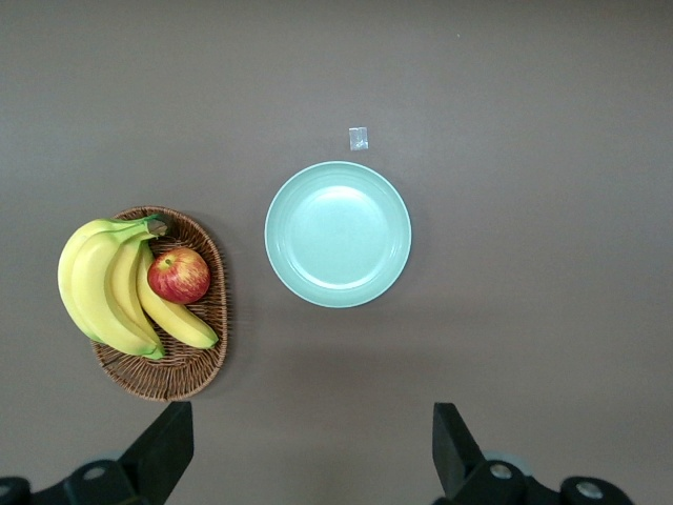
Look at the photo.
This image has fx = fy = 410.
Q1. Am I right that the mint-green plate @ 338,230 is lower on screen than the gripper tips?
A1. No.

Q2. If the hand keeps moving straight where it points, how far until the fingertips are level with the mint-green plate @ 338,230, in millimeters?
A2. 408 mm.

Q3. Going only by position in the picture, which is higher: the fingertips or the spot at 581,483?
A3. The fingertips.

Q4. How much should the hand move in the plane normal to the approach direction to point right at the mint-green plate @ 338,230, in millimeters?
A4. Right 7 mm, then up 63 mm.

